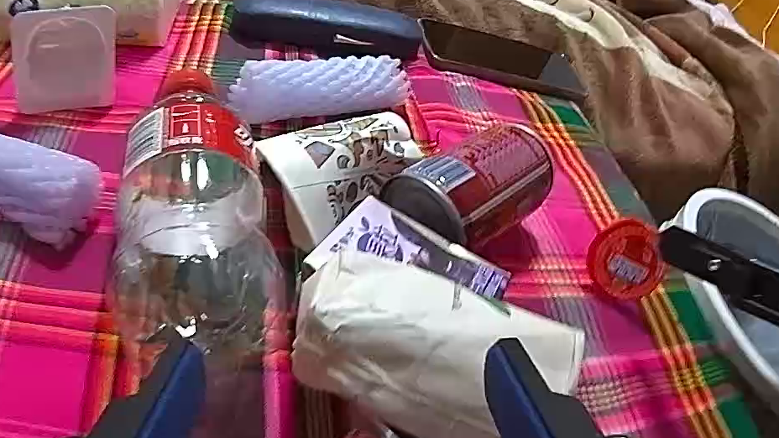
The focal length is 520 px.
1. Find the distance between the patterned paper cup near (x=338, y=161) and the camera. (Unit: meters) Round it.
0.23 meters
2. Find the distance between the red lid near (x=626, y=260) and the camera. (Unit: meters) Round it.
0.24 meters
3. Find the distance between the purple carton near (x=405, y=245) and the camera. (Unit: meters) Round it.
0.20 meters
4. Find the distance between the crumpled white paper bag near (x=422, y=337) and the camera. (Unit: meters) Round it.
0.14 meters
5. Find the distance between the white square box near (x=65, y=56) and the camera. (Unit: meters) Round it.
0.25 meters
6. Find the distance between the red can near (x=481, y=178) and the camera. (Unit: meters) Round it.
0.22 meters
